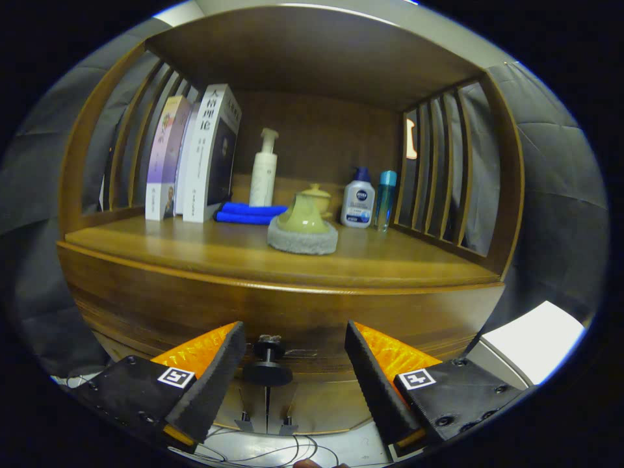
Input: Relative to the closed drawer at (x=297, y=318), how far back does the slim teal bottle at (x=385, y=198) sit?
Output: 278 millimetres
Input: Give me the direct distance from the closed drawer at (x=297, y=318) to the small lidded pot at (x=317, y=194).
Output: 293 millimetres
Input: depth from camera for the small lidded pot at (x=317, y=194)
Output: 391 millimetres
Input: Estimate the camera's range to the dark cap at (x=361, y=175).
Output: 404 millimetres
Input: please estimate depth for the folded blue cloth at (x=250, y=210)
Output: 318 millimetres
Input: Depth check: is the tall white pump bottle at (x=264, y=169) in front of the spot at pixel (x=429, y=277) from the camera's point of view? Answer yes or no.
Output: no
